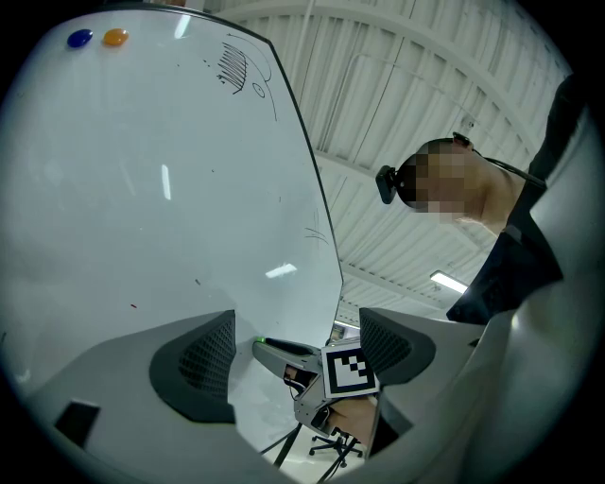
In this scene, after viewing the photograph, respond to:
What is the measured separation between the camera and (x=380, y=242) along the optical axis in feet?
5.921

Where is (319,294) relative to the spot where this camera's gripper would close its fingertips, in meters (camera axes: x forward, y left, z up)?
(0.382, -0.056, -0.134)

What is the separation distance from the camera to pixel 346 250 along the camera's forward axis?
7.160 ft

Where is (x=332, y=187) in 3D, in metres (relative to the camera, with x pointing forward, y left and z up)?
(1.544, -0.344, 0.623)

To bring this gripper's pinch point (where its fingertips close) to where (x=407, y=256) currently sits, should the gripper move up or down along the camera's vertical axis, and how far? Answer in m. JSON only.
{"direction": "down", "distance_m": 0.153}

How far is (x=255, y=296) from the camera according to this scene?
22.7 centimetres

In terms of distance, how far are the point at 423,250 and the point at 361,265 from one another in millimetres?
995

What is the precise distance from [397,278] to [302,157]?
2.614 m

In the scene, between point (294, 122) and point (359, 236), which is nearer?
point (294, 122)

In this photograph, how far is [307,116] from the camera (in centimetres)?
108.5

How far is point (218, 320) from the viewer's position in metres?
0.063

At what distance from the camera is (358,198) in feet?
4.926

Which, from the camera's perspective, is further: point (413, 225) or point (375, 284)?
point (375, 284)

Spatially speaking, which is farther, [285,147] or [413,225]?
[413,225]

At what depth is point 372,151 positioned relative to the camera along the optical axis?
3.615ft

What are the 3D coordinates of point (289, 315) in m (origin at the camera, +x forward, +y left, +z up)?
(0.327, 0.030, -0.180)

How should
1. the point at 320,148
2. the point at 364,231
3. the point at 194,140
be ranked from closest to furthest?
the point at 194,140 < the point at 320,148 < the point at 364,231

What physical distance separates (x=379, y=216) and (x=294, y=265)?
1.573 meters

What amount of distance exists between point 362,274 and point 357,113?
2304mm

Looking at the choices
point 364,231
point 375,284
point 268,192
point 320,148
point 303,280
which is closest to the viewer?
point 268,192

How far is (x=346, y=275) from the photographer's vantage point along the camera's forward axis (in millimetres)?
2537

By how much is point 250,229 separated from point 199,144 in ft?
0.433

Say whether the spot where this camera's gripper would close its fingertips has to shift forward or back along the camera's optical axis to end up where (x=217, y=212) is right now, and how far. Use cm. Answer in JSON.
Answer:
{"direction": "forward", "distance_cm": 5.0}

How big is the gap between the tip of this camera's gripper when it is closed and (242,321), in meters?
0.159

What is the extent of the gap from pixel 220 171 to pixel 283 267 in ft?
0.669

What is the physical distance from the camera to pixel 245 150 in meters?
0.178

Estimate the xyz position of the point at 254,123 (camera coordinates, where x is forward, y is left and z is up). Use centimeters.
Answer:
(18.0, 7.4, 18.8)
